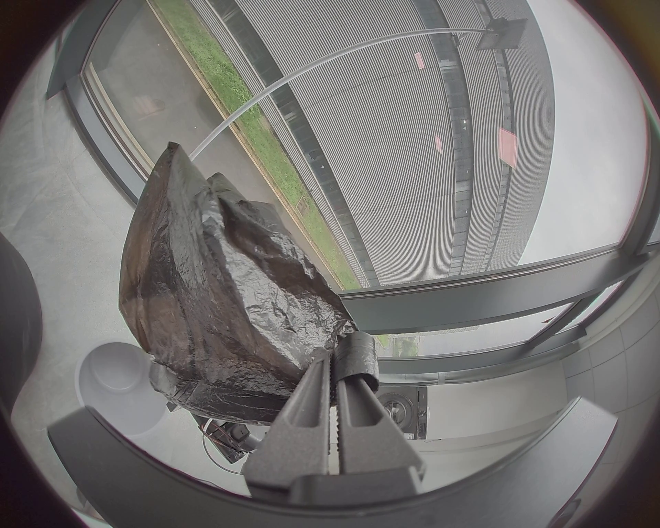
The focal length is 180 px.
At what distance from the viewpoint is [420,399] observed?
156.4cm

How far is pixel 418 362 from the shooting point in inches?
68.92

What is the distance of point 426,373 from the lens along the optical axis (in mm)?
1744

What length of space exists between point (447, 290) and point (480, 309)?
5.75 inches

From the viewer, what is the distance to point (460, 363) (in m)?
1.64

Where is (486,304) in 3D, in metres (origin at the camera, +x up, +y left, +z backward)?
(-0.144, -0.572, -0.513)

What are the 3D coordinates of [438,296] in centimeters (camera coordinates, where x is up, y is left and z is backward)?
(-11.9, -40.1, -59.7)

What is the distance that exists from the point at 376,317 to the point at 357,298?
11.8 cm

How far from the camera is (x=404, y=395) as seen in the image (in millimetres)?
1653

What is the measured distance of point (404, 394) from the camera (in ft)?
5.50

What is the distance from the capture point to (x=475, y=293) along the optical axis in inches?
21.63

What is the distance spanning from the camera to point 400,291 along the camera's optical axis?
0.66 meters

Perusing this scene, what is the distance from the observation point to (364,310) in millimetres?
678

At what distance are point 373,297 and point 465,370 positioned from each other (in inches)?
82.26

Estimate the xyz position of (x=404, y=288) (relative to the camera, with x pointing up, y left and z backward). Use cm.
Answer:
(-9.6, -29.1, -66.6)
